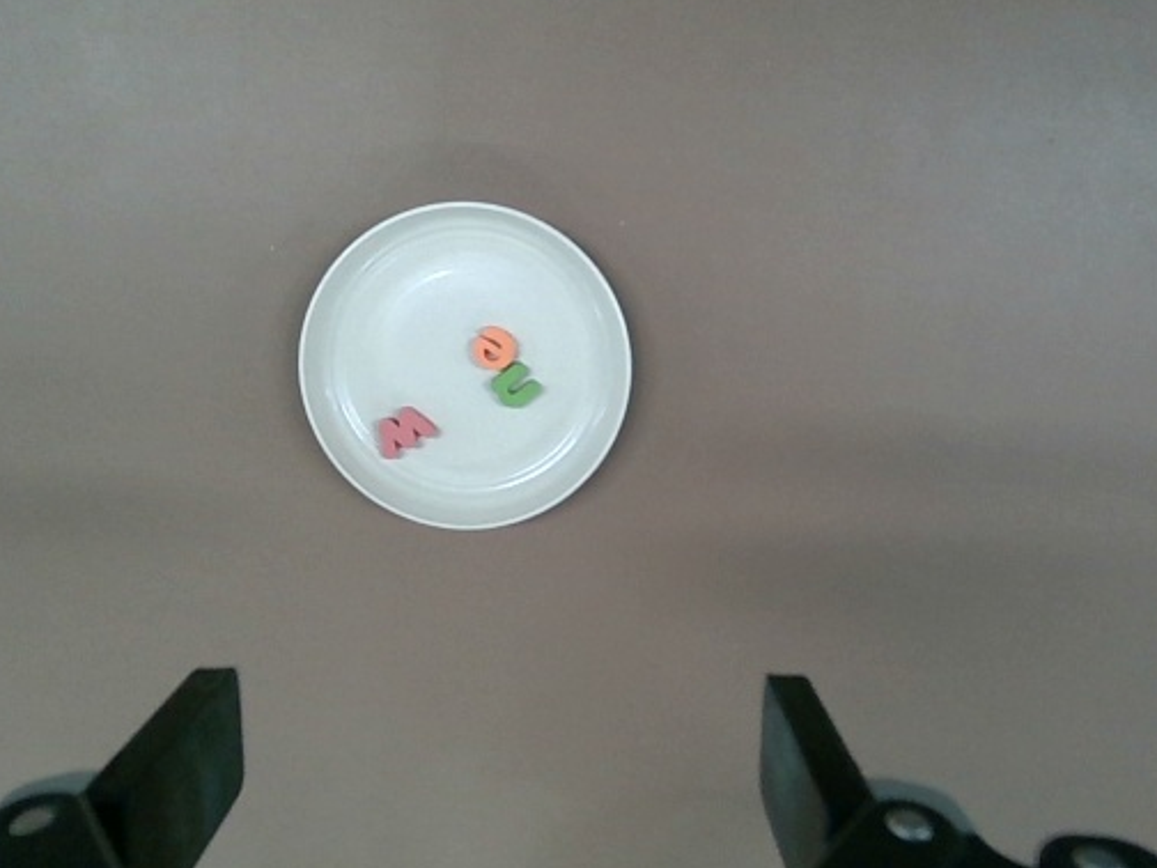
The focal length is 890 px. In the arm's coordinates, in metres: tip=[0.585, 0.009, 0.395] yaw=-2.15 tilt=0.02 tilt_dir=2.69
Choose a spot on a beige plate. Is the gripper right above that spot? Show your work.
Beige plate: at (366, 308)
Spot straight below the gripper: (543, 382)
Error right in the picture ≈ -0.108 m
Error up in the picture ≈ 0.048 m
Picture right, in the arm's axes = (cos(yaw), sin(yaw)) = (cos(-2.15), sin(-2.15)) = (-0.547, -0.837)
Picture up, in the arm's axes = (-sin(yaw), cos(yaw)) = (0.837, -0.547)
Move = error right · picture right + error up · picture up = -0.108 · (-0.547, -0.837) + 0.048 · (0.837, -0.547) = (0.099, 0.064) m
Goal = tip + move = (0.585, 0.009) + (0.099, 0.064) = (0.684, 0.073) m
Length of the move = √(0.099² + 0.064²) = 0.118 m
Lined up (within 0.02 m)? 0.118 ≥ 0.02, so no
